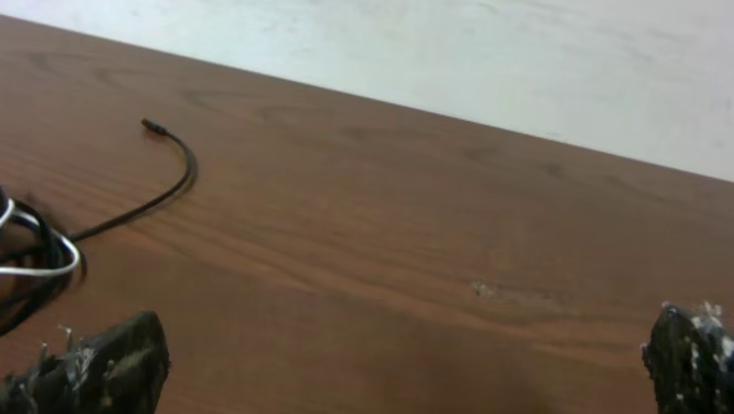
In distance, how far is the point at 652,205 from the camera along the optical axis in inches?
19.15

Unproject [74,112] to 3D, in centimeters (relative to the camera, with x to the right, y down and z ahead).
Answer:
(-28.9, -9.4, 48.7)

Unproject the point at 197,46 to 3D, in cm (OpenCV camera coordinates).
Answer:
(-22.2, -21.2, 63.5)

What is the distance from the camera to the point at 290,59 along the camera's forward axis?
0.615 metres

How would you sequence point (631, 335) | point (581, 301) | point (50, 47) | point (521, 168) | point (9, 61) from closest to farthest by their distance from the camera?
point (631, 335)
point (581, 301)
point (521, 168)
point (9, 61)
point (50, 47)

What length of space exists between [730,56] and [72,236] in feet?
2.139

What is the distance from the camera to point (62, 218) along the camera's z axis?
36.0 cm

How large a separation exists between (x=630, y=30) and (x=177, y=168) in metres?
0.494

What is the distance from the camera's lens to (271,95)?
58.4cm

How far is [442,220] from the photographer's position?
41.9 centimetres

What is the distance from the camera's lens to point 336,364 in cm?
28.7

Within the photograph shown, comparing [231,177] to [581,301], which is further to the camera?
[231,177]

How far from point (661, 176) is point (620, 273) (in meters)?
0.234

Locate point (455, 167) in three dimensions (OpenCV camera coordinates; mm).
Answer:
(94, -42, 500)

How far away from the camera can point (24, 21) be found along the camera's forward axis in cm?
67.2

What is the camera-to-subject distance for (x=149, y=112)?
0.508 m

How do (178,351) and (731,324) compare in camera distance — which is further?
(731,324)

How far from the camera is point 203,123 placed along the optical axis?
50.6cm

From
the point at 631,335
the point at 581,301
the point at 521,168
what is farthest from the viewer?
the point at 521,168

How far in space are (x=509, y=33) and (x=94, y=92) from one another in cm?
46.5

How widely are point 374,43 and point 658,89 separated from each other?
0.341 meters

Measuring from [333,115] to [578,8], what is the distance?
0.991ft
